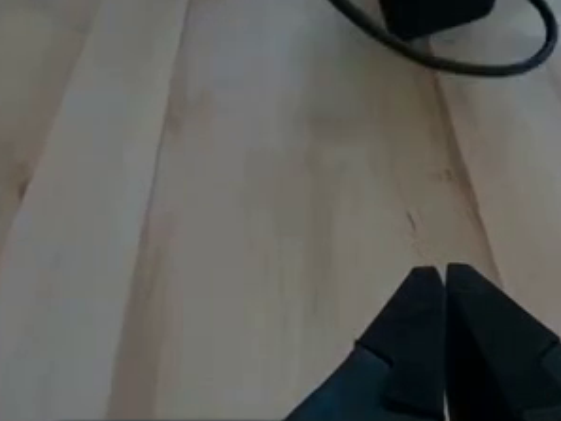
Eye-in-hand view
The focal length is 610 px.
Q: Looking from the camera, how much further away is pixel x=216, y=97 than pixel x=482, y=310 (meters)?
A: 0.217 meters
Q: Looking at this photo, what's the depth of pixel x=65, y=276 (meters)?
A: 0.228 meters
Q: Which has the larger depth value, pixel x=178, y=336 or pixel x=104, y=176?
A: Pixel x=104, y=176
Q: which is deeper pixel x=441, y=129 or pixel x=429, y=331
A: Pixel x=441, y=129
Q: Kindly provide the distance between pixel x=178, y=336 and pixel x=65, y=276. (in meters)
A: 0.047 meters
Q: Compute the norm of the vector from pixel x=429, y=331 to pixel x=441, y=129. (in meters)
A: 0.231 meters
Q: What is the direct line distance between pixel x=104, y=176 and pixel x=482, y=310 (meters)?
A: 0.206 meters
